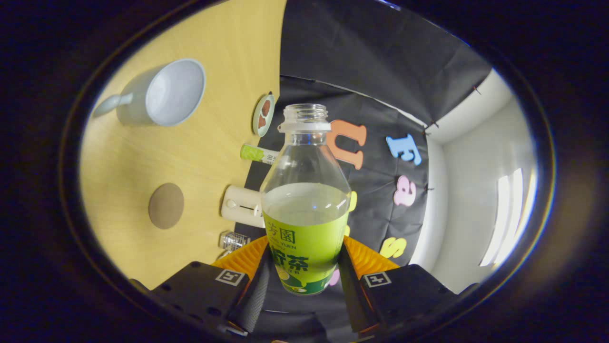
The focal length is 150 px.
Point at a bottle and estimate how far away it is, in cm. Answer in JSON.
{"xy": [305, 189], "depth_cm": 8.6}
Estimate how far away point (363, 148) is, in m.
0.93
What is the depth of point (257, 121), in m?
0.60
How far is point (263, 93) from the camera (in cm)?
61.0
